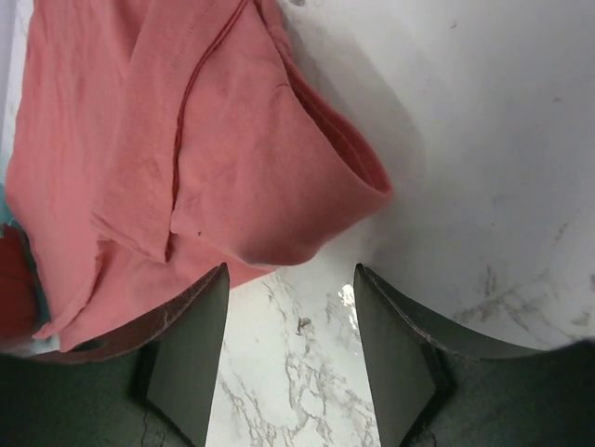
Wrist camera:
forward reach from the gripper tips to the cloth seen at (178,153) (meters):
0.072
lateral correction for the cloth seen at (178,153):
left
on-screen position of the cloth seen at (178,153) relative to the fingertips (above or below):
above
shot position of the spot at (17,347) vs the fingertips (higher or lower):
lower
